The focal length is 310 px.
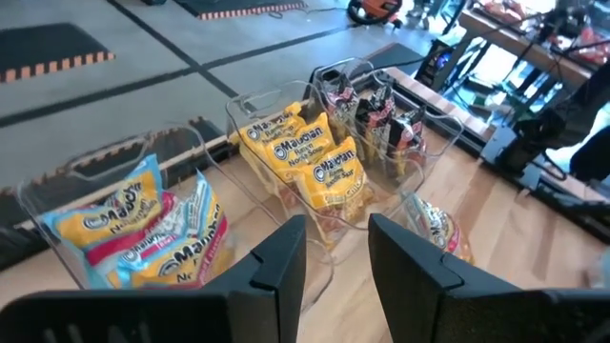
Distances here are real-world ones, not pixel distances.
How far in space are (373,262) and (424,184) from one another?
52.2 centimetres

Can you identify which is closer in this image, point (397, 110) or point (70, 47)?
point (397, 110)

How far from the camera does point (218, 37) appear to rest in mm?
2180

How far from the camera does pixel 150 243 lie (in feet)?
0.819

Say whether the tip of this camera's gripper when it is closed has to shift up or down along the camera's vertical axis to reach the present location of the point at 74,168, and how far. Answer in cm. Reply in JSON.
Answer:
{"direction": "up", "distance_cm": 2.5}

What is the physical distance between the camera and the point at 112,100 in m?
1.508

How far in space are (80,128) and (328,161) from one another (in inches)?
55.13

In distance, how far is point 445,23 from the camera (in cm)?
347.8

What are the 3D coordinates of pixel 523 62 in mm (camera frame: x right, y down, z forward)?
(1064, -552, 1503)

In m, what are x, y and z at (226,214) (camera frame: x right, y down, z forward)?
(-0.110, 0.055, 0.417)

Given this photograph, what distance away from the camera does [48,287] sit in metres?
0.297

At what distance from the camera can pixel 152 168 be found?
14.13 inches

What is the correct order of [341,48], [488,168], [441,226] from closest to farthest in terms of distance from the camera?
[441,226]
[488,168]
[341,48]

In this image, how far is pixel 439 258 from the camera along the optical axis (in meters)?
0.071

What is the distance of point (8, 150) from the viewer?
3.907ft

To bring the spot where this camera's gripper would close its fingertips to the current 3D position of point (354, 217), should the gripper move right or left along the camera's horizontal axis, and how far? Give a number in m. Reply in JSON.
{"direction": "right", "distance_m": 0.053}

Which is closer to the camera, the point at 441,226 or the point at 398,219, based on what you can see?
the point at 441,226

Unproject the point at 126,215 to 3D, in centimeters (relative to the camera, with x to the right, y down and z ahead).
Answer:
(-18.4, 4.2, 31.1)

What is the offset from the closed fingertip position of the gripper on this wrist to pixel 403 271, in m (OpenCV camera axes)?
(0.013, 0.005, -0.034)

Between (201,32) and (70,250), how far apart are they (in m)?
2.219

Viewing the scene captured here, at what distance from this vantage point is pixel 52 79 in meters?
1.495

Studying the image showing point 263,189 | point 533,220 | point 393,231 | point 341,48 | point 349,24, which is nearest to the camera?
point 393,231

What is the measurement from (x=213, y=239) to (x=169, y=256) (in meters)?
0.050

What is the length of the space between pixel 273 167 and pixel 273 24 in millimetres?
2506

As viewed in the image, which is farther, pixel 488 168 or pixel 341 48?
pixel 341 48

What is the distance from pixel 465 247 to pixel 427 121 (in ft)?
1.175

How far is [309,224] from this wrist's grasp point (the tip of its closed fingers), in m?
0.301
